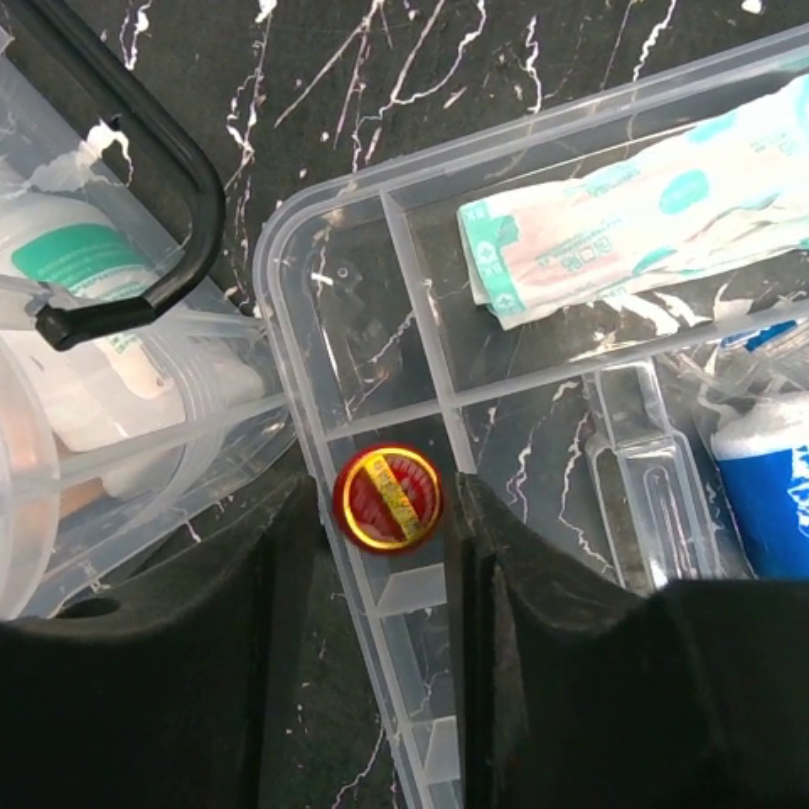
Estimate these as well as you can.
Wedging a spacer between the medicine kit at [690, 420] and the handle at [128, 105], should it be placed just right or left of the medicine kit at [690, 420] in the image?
left
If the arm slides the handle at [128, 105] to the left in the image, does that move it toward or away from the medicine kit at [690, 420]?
away from
